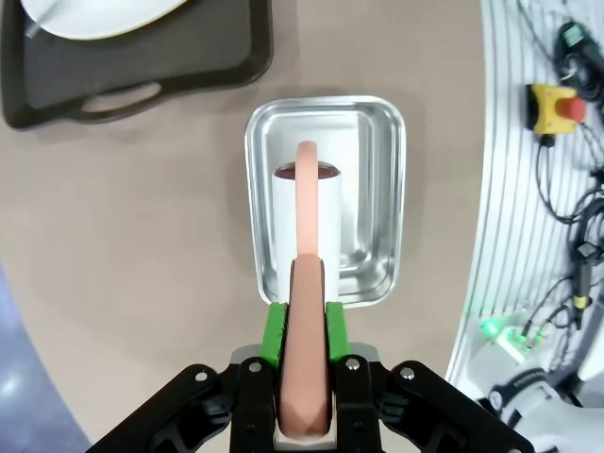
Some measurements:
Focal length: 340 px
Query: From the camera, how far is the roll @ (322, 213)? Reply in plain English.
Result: The camera sees the roll @ (322, 213) at a depth of 0.200 m.
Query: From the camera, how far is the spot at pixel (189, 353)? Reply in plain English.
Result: The camera sees the spot at pixel (189, 353) at a depth of 0.382 m.
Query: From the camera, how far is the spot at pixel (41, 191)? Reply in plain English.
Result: The camera sees the spot at pixel (41, 191) at a depth of 0.299 m.
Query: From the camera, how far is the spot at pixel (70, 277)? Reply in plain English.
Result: The camera sees the spot at pixel (70, 277) at a depth of 0.335 m.
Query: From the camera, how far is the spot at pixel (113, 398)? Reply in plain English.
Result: The camera sees the spot at pixel (113, 398) at a depth of 0.404 m.
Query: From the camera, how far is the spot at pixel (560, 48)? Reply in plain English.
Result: The camera sees the spot at pixel (560, 48) at a depth of 0.407 m.
